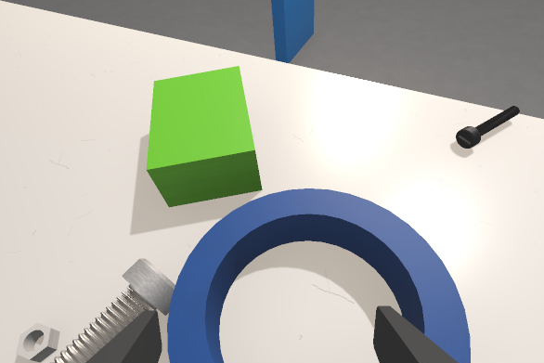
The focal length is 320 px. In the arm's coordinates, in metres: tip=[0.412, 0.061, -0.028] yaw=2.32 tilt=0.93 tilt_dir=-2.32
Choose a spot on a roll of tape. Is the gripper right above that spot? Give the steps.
Roll of tape: at (290, 224)
Spot straight below the gripper: (273, 345)
Error right in the picture ≈ 0.010 m
Error up in the picture ≈ 0.046 m
Picture right, in the arm's axes = (cos(yaw), sin(yaw)) = (cos(2.32), sin(2.32)) = (-0.681, 0.732)
Picture up, in the arm's axes = (-sin(yaw), cos(yaw)) = (-0.732, -0.681)
Move = error right * picture right + error up * picture up = 0.010 * (-0.681, 0.732) + 0.046 * (-0.732, -0.681) = (-0.040, -0.024) m
Target = tip + move = (0.412, 0.061) + (-0.040, -0.024) = (0.372, 0.037) m
Length of the move = sqrt((-0.040)^2 + (-0.024)^2) = 0.047 m
Lined up (within 0.02 m)? 0.047 >= 0.02, so no
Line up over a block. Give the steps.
Block: at (201, 138)
Spot straight below the gripper: (273, 345)
Error right in the picture ≈ -0.031 m
Error up in the picture ≈ 0.090 m
Picture right, in the arm's axes = (cos(yaw), sin(yaw)) = (cos(2.32), sin(2.32)) = (-0.681, 0.732)
Picture up, in the arm's axes = (-sin(yaw), cos(yaw)) = (-0.732, -0.681)
Move = error right * picture right + error up * picture up = -0.031 * (-0.681, 0.732) + 0.090 * (-0.732, -0.681) = (-0.045, -0.084) m
Target = tip + move = (0.412, 0.061) + (-0.045, -0.084) = (0.367, -0.023) m
Length of the move = sqrt((-0.045)^2 + (-0.084)^2) = 0.095 m
Already lined up (within 0.02 m)? 0.095 >= 0.02, so no
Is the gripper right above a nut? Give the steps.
Nut: at (32, 339)
Spot straight below the gripper: (273, 345)
Error right in the picture ≈ -0.103 m
Error up in the picture ≈ 0.005 m
Picture right, in the arm's axes = (cos(yaw), sin(yaw)) = (cos(2.32), sin(2.32)) = (-0.681, 0.732)
Picture up, in the arm's axes = (-sin(yaw), cos(yaw)) = (-0.732, -0.681)
Move = error right * picture right + error up * picture up = -0.103 * (-0.681, 0.732) + 0.005 * (-0.732, -0.681) = (0.066, -0.079) m
Target = tip + move = (0.412, 0.061) + (0.066, -0.079) = (0.478, -0.018) m
Length of the move = sqrt(0.066^2 + (-0.079)^2) = 0.103 m
Lined up (within 0.02 m)? 0.103 >= 0.02, so no
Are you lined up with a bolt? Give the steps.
Bolt: at (110, 323)
Spot straight below the gripper: (273, 345)
Error right in the picture ≈ -0.061 m
Error up in the picture ≈ 0.006 m
Picture right, in the arm's axes = (cos(yaw), sin(yaw)) = (cos(2.32), sin(2.32)) = (-0.681, 0.732)
Picture up, in the arm's axes = (-sin(yaw), cos(yaw)) = (-0.732, -0.681)
Move = error right * picture right + error up * picture up = -0.061 * (-0.681, 0.732) + 0.006 * (-0.732, -0.681) = (0.037, -0.049) m
Target = tip + move = (0.412, 0.061) + (0.037, -0.049) = (0.449, 0.012) m
Length of the move = sqrt(0.037^2 + (-0.049)^2) = 0.061 m
Lined up (within 0.02 m)? 0.061 >= 0.02, so no
